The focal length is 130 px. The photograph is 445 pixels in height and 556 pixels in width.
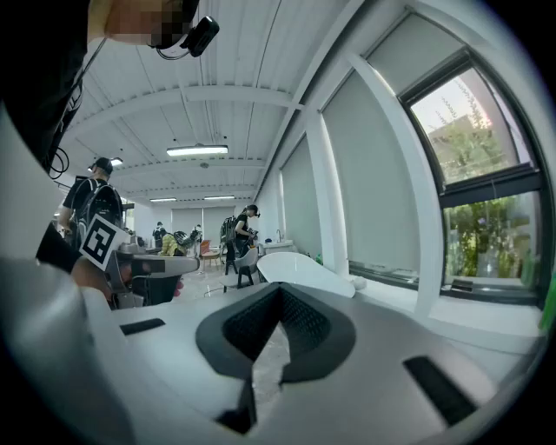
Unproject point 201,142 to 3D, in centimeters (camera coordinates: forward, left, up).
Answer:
(220.7, 158.1, 158.9)

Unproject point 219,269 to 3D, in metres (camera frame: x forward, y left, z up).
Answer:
(3.443, 1.735, -1.427)

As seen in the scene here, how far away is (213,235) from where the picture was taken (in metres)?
4.619

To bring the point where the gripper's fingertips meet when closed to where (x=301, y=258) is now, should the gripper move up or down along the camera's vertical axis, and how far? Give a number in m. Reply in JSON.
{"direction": "down", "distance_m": 0.462}

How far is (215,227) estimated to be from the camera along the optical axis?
4.665m

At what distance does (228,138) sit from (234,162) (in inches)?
31.58

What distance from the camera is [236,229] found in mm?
2032

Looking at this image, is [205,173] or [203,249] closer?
[205,173]

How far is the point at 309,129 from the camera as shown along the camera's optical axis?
1506 millimetres

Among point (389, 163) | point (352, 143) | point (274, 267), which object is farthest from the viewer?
point (274, 267)

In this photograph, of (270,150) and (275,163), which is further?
(275,163)

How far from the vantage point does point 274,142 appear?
234.3 centimetres

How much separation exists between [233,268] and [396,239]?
196.6 centimetres

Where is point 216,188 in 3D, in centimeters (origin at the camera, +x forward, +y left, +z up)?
(450.6, 232.9, 118.5)

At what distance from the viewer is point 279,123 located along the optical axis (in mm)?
2042

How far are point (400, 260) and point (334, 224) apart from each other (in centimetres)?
68.3

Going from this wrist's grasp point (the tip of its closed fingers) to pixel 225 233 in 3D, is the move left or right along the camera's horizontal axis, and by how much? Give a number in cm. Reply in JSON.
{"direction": "left", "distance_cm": 86.6}

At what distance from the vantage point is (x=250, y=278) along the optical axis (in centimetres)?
142.7

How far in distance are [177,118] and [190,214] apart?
3.756 m

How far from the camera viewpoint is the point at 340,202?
52.47 inches

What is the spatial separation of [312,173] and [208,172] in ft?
10.318

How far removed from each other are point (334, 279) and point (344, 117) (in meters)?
1.656

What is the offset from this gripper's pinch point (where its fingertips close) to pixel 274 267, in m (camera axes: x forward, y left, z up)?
(1.386, 0.050, -0.501)

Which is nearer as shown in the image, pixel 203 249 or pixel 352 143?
pixel 352 143

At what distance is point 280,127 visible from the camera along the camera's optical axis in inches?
75.80

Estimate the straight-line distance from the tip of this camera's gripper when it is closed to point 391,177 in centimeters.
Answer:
114.7

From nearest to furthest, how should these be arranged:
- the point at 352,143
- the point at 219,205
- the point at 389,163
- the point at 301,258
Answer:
the point at 389,163, the point at 352,143, the point at 301,258, the point at 219,205
